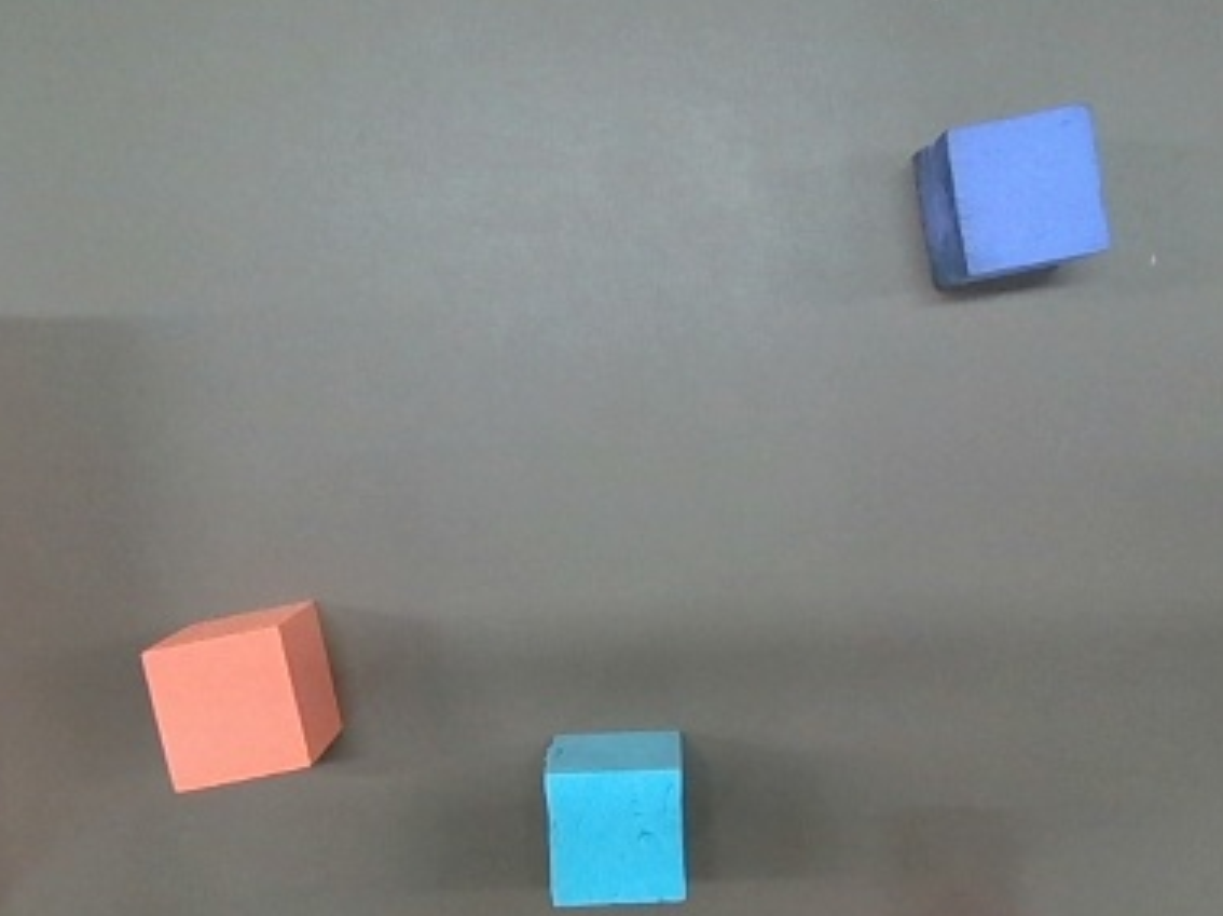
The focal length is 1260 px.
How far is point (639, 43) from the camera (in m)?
0.544
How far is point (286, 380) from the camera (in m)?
0.562
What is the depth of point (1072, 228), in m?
0.501
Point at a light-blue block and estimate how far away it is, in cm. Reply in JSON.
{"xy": [613, 784], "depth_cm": 52.5}
